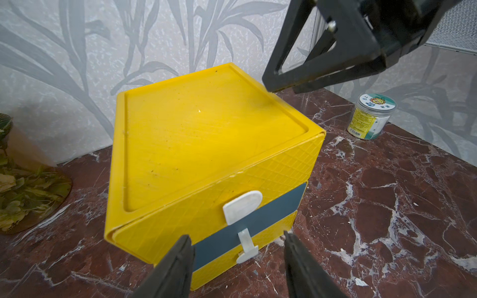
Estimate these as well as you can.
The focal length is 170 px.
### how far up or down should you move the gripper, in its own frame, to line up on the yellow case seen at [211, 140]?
up by 2.2 cm

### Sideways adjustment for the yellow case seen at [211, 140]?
left by 2.5 cm

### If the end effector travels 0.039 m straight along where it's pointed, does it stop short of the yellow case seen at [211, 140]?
yes

